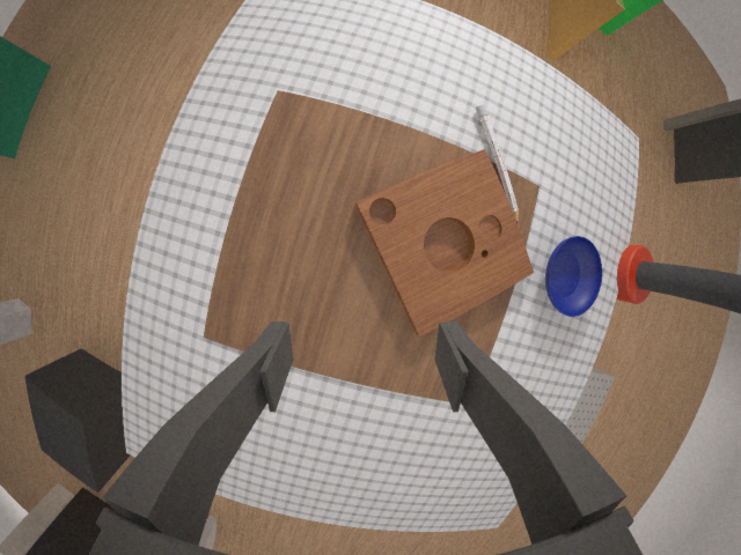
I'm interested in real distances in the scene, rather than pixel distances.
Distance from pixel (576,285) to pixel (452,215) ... 8.0in
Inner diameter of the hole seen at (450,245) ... 2.1in
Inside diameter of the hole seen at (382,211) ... 1.0in
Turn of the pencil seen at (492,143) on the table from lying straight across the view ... 73 deg
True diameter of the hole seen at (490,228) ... 1.1in
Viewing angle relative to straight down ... 9 deg
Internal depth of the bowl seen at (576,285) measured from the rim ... 0.9in
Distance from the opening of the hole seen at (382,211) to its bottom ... 0.4in
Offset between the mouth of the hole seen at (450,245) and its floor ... 0.5in
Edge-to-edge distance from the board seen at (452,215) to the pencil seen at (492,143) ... 0.2in
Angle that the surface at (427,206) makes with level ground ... 0 deg
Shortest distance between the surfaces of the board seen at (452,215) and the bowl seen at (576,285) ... 0.7in
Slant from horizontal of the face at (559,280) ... 0 deg
